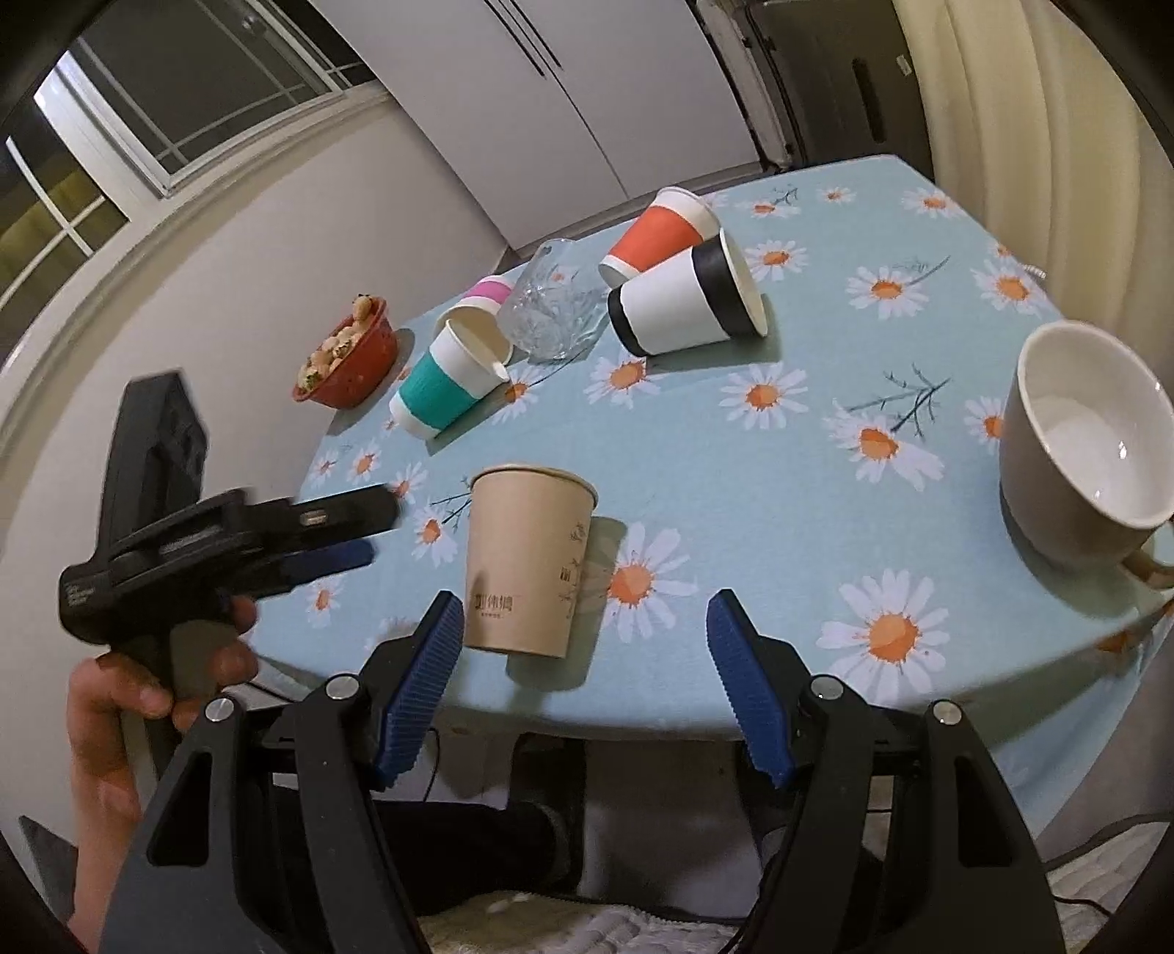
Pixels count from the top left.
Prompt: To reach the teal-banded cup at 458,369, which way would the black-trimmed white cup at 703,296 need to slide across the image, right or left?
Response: left

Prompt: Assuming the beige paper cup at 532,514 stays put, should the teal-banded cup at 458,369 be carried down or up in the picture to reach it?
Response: down

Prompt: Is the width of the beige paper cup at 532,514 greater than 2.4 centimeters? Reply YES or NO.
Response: YES.

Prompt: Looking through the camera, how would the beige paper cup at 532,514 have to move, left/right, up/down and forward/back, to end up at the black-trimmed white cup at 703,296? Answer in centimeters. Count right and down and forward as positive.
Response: (9.4, -12.4, 3.2)

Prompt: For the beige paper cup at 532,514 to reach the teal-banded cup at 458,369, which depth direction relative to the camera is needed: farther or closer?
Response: farther

